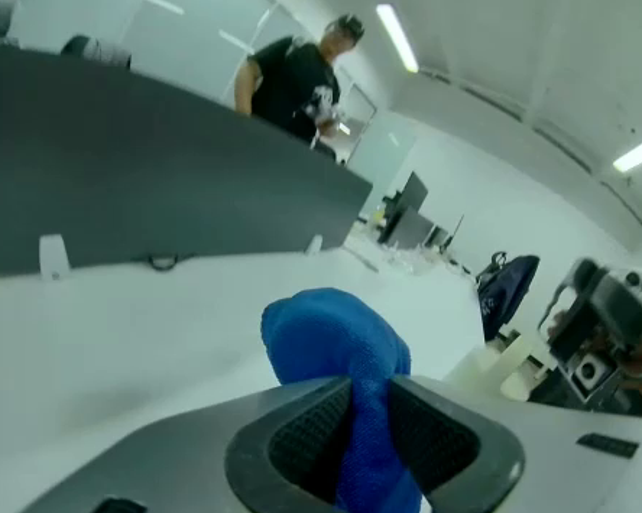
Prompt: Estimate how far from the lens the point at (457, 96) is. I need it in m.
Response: Around 2.837 m.

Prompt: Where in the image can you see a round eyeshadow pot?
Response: I'd need a view that shows the round eyeshadow pot, and this one doesn't.

